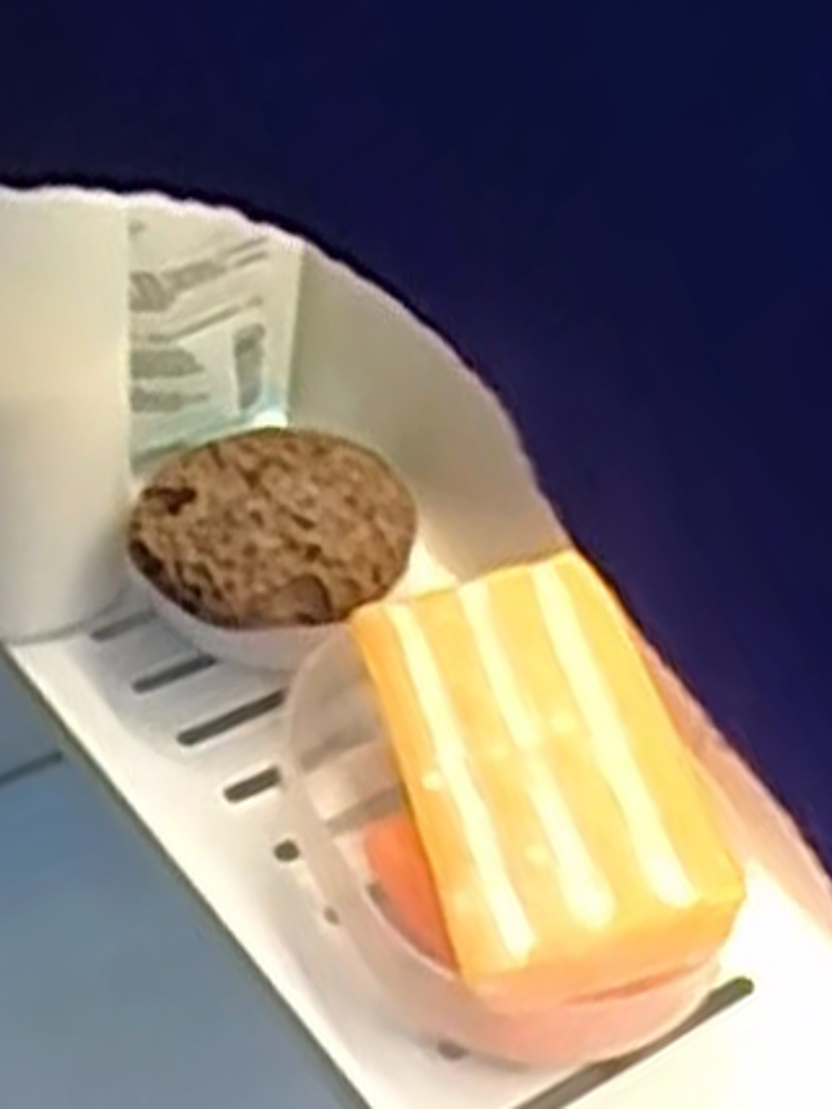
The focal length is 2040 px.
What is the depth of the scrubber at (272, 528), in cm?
50.6
